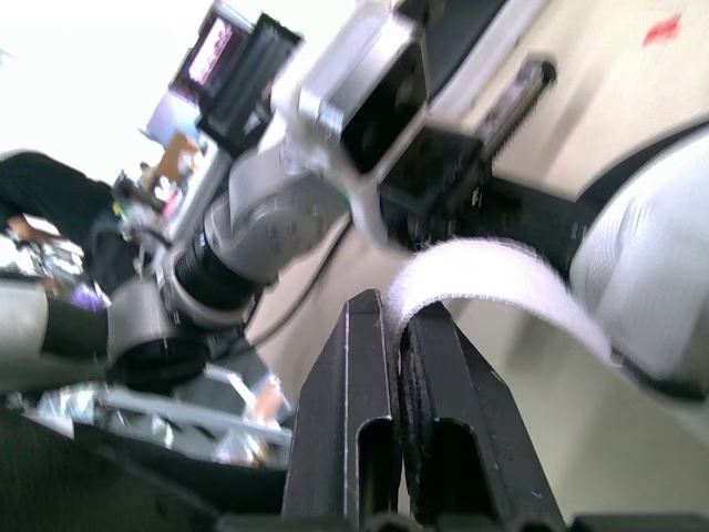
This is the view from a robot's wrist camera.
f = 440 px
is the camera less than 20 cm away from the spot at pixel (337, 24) yes
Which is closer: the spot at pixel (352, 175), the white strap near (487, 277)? white strap near (487, 277)
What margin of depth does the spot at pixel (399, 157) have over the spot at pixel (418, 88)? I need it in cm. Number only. 2.1
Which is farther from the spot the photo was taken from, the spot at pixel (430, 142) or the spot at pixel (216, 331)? spot at pixel (216, 331)
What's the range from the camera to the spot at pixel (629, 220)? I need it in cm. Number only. 9.2
